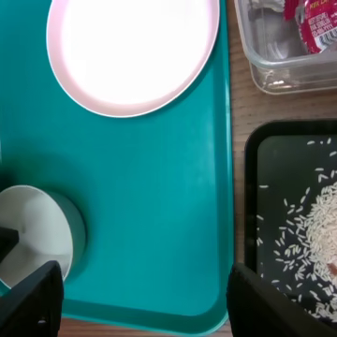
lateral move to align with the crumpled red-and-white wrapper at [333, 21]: Right 135 mm.
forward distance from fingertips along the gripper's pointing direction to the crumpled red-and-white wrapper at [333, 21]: 169 mm.
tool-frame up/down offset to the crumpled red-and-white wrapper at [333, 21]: Up 76 mm.
